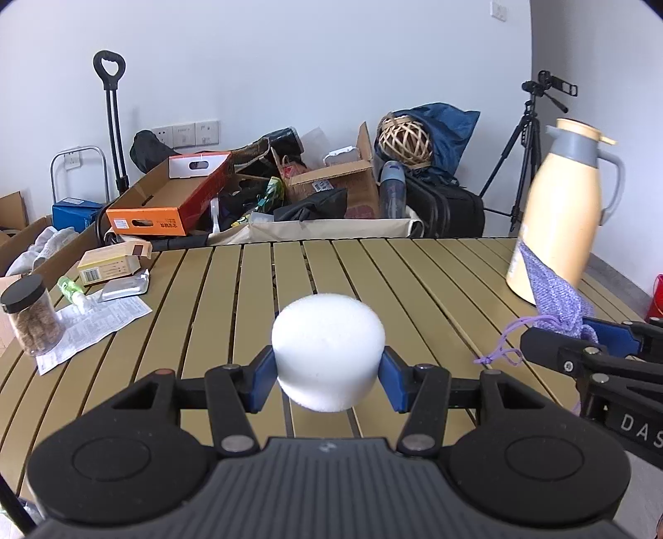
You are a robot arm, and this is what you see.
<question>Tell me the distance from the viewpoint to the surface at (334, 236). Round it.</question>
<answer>Approximately 26 inches.</answer>
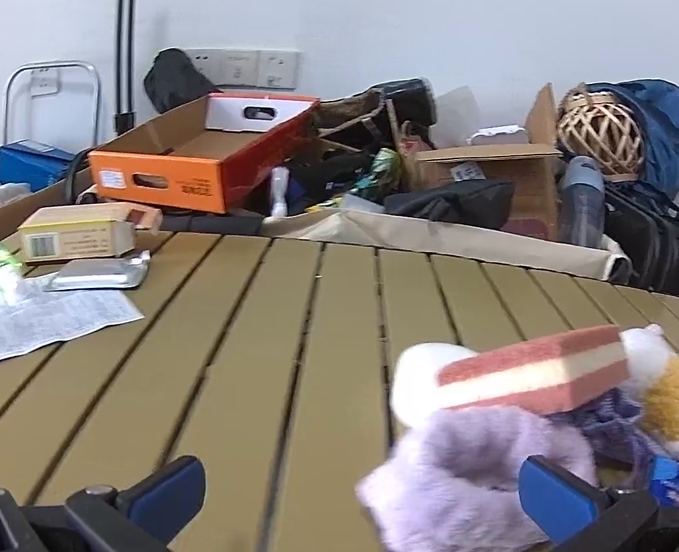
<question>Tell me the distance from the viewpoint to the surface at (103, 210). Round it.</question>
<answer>Approximately 20 inches.</answer>
